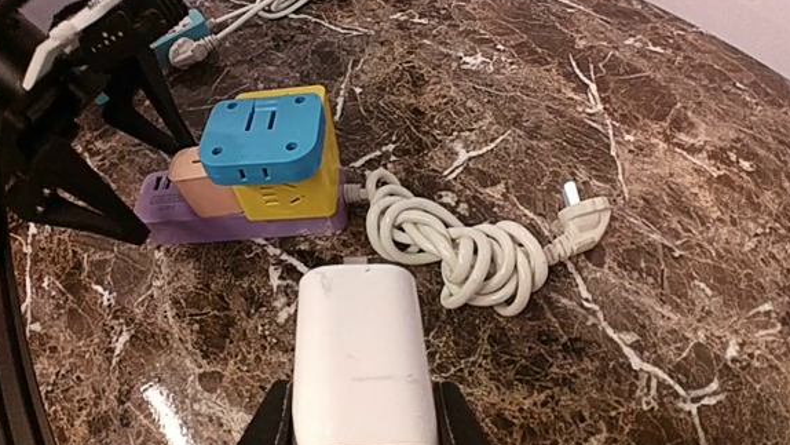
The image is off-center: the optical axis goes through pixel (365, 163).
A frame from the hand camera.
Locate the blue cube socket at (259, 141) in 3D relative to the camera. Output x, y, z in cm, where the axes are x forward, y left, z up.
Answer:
(23.8, 5.4, 1.2)
